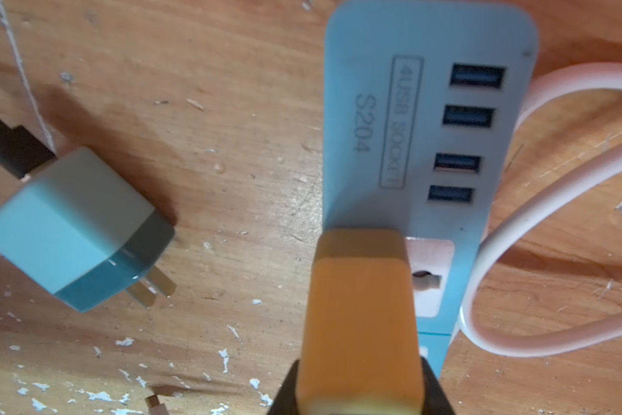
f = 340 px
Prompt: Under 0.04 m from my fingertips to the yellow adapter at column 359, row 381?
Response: yes

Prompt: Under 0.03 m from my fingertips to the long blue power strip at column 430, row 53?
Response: no

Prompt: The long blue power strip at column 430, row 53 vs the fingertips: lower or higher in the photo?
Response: higher

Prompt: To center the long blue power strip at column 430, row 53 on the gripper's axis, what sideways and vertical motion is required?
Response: right 0.016 m, up 0.077 m

